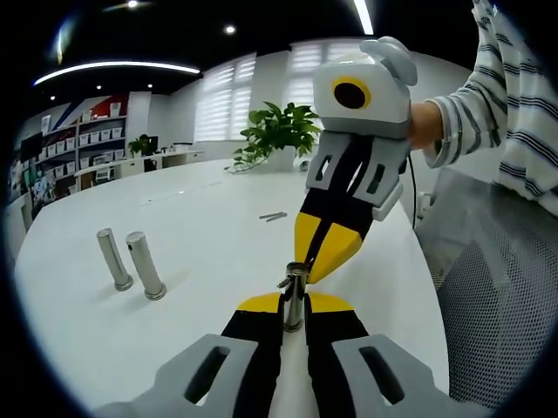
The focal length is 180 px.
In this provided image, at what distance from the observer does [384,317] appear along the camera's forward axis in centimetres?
13.9

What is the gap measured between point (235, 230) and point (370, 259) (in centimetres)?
20.6

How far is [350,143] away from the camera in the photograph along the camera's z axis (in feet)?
0.465

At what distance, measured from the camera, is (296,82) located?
2335mm

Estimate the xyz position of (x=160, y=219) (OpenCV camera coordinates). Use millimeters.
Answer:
(-249, 12, 287)

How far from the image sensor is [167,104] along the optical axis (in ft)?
12.693

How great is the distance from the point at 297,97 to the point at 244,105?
106.2 cm

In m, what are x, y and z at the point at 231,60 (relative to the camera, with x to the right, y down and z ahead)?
(-1.250, -3.156, 2.697)

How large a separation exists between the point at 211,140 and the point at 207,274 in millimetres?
3915

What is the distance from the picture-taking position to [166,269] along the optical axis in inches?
6.75

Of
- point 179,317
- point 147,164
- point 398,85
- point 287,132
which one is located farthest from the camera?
point 147,164

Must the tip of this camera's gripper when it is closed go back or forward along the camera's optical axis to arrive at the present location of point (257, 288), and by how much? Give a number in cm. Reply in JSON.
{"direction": "forward", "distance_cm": 5.6}

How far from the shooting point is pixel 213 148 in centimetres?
340.8

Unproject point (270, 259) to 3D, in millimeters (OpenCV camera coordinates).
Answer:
(-26, 58, 221)

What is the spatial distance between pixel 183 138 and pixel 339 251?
4959mm

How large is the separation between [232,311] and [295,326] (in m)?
0.057

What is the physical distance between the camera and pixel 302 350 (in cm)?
11.0

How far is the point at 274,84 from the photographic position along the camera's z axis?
2.496 metres

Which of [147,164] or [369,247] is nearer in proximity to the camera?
[369,247]

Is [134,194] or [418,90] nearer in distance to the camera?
[134,194]

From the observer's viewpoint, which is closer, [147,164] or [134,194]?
[134,194]

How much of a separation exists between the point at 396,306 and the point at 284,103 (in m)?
2.988

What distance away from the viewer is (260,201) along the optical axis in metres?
0.427

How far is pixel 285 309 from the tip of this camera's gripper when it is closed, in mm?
18

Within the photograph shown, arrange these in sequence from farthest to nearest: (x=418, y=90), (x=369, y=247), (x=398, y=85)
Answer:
(x=418, y=90), (x=369, y=247), (x=398, y=85)

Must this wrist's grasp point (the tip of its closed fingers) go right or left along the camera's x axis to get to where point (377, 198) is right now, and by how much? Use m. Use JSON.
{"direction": "right", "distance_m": 0.054}

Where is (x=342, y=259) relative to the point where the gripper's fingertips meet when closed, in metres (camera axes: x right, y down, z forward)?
(0.030, -0.028, 0.001)
